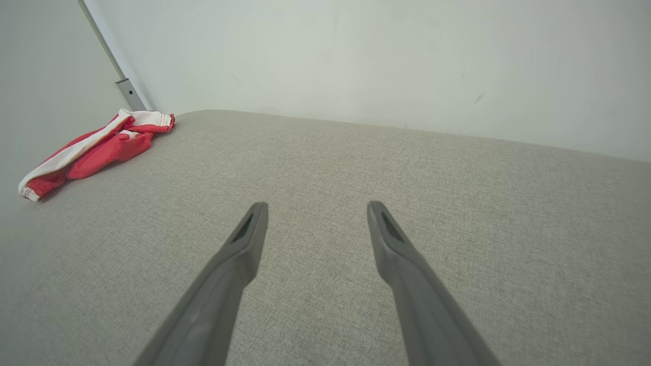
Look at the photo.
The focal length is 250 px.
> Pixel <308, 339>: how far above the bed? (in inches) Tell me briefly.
It's 0.0 in up.
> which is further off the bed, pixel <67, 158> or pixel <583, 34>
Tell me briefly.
It's pixel <583, 34>.
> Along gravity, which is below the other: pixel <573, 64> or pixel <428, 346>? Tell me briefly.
Pixel <573, 64> is lower.
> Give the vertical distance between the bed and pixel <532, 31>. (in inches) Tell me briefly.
It's 3.2 in up.
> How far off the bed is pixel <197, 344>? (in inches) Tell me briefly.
Its height is 4.2 in.
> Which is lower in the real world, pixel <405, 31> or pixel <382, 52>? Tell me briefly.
Pixel <382, 52> is lower.
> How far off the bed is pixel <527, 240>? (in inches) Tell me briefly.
Its height is 0.0 in.
